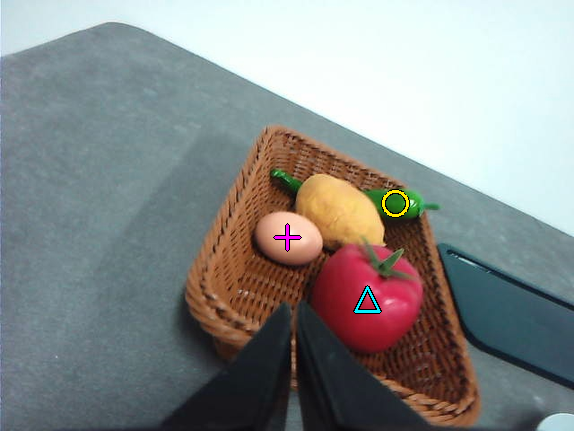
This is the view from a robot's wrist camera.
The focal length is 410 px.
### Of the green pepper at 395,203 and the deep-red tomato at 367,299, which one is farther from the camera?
the green pepper

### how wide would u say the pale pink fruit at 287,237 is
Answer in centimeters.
roughly 5.9 cm

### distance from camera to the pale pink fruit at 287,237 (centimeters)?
roughly 33.0 cm

